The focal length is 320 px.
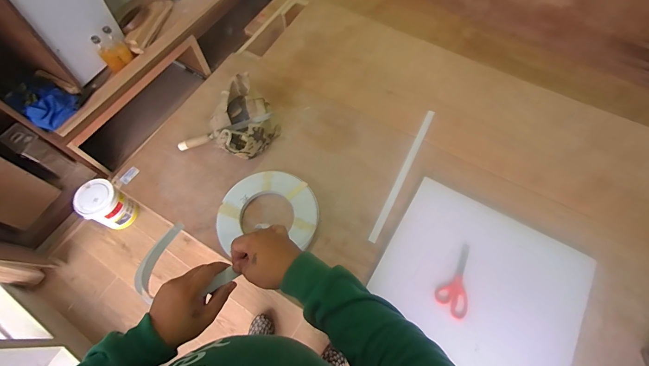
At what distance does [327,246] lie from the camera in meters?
0.847

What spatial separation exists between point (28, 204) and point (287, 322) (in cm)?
128.6

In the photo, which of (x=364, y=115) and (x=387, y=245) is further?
(x=364, y=115)

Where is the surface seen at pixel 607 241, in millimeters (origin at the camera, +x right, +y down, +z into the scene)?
(755, 155, 861)

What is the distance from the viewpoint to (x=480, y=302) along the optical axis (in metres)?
0.757

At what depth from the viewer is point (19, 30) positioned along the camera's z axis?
1.187m

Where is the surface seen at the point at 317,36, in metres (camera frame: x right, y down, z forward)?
(-0.027, -0.544, 1.202)

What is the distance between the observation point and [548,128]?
0.996 m

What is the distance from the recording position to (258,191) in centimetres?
91.0

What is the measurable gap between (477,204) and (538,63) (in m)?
1.225

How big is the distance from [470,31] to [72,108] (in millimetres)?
1856

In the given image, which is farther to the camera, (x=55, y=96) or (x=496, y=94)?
(x=55, y=96)

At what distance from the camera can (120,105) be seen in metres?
1.422

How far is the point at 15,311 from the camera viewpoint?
4.260 feet

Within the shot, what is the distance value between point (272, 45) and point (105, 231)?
3.858 feet

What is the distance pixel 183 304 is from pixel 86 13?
4.464 ft

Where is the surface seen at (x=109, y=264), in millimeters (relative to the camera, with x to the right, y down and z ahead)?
(-973, 365, 1456)

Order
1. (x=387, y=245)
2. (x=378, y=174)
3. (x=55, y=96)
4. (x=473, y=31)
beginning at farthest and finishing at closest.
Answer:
(x=473, y=31) → (x=55, y=96) → (x=378, y=174) → (x=387, y=245)

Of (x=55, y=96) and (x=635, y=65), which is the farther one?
(x=635, y=65)

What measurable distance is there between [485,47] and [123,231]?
1.999m

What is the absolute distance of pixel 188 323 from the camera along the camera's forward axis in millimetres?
431

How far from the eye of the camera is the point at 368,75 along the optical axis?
3.686ft

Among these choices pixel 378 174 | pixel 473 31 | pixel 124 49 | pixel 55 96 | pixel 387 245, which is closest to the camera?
pixel 387 245
